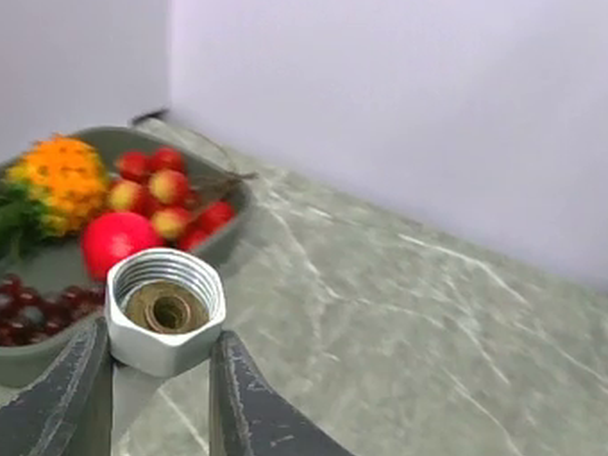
(1) The surface at 236,279 is how far from the camera?
A) 721 mm B) 363 mm
Solution: A)
(2) Any idea how far the surface at 236,279 is from the surface at 312,22?
A) 704 mm B) 337 mm
Solution: B)
(3) Does the surface at 354,440 fall at a range of less than 240 mm from the camera?
A) No B) Yes
Solution: A)
(4) The surface at 571,199 from the surface at 369,117, distance?
A) 111 mm B) 243 mm
Solution: B)
(5) How far apart are the surface at 317,59 and the surface at 333,242 in real space, point to point?
A) 399 mm B) 138 mm C) 234 mm
Solution: C)
